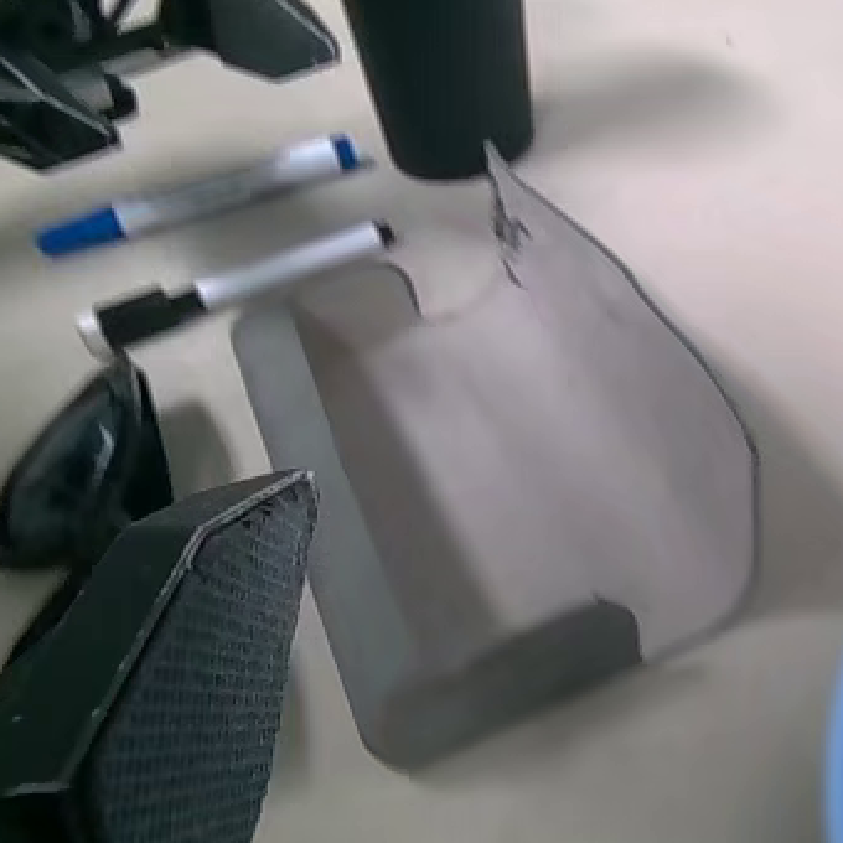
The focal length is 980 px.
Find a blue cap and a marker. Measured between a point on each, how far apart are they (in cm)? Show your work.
Blue cap: pixel (97, 229), depth ~ 39.0 cm
Marker: pixel (323, 159), depth ~ 41.3 cm
Offset in the image plane ~ 9.2 cm
Depth offset = 41.3 - 39.0 = 2.3 cm
Straight-line distance = sqrt(offset in the image plane**2 + depth offset**2) = sqrt(9.2**2 + 2.3**2) = 9.5 cm
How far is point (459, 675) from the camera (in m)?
0.21
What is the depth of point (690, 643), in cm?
21.5
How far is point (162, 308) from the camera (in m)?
0.34
